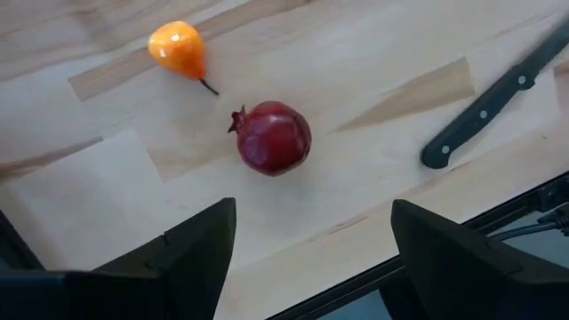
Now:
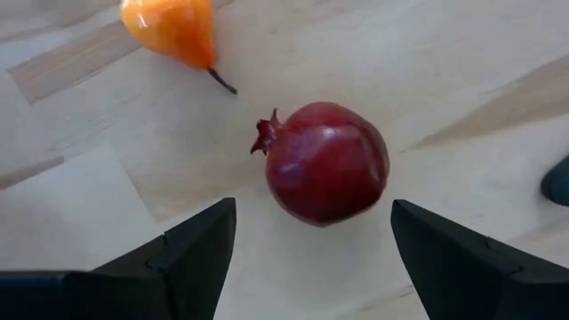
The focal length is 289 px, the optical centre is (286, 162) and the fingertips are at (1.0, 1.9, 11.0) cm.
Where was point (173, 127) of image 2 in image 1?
[177, 117]
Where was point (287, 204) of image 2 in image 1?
[250, 162]
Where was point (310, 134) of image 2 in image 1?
[263, 120]
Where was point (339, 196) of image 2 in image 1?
[279, 156]
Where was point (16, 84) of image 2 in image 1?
[72, 89]
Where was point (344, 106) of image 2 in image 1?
[284, 103]
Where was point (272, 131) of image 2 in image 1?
[241, 118]
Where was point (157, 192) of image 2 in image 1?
[166, 160]
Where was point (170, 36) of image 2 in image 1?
[178, 61]
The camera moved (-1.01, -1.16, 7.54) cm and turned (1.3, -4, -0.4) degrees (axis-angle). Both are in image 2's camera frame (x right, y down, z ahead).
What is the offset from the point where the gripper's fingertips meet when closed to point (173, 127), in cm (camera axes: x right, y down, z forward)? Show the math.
In image 1: (177, 117)
Lens distortion: small
Without the rotation = (177, 117) rotated by (-1.3, 4, 0.4) degrees = (200, 124)
Shift in x = 200 - 173 = 27 px
Pixels from centre = 200 - 286 = -86 px
Depth = (focal length * move right - pixels from centre * move ahead) / shift = (289 * (-1.01) - (-86) * 7.54) / 27 = (-291.89 - (-648.44)) / 27 = 356.55 / 27 = 13.2 cm
Right of the camera = (x - centre x) * depth / focal length = (173 - 286) * 13.2 / 289 = -5.2 cm
Down from the camera = (y - centre y) * depth / focal length = (127 - 162) * 13.2 / 289 = -1.6 cm
Offset = (right, down, depth) - fingertips = (-5.2, -1.6, 13.2) - (1.0, 1.9, 11.0) = (-6.2, -3.5, 2.2) cm
Between the fingers? no
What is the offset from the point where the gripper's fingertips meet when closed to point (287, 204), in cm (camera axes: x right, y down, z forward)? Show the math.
In image 1: (250, 162)
Lens distortion: small
Without the rotation = (250, 162) rotated by (-1.3, 4, 0.4) degrees = (270, 168)
Shift in y = 168 - 204 = -36 px
Pixels from centre = 168 - 162 = 6 px
Depth = (focal length * move down - pixels from centre * move ahead) / shift = (289 * (-1.16) - 6 * 7.54) / (-36) = (-335.24 - 45.24) / (-36) = -380.48 / (-36) = 10.6 cm
Right of the camera = (x - centre x) * depth / focal length = (287 - 286) * 10.6 / 289 = 0.0 cm
Down from the camera = (y - centre y) * depth / focal length = (204 - 162) * 10.6 / 289 = 1.5 cm
Offset = (right, down, depth) - fingertips = (0.0, 1.5, 10.6) - (1.0, 1.9, 11.0) = (-1.0, -0.4, -0.4) cm
Between the fingers? yes
